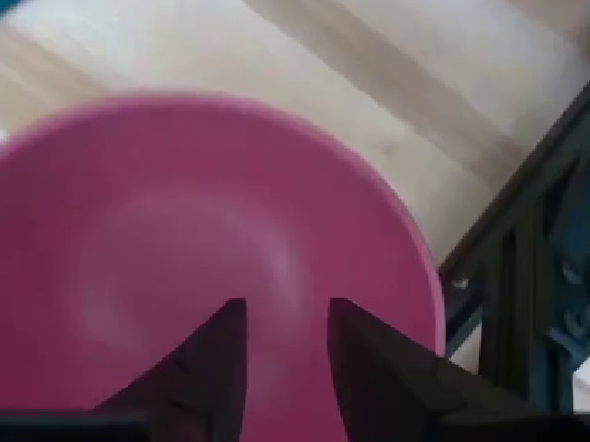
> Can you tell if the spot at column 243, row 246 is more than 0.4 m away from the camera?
No.
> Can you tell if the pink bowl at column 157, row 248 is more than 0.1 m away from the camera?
Yes.
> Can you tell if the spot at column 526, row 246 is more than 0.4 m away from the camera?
No.
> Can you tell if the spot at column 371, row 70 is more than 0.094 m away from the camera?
Yes.
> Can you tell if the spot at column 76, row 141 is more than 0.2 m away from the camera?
No.
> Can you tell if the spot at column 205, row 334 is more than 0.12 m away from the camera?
No.
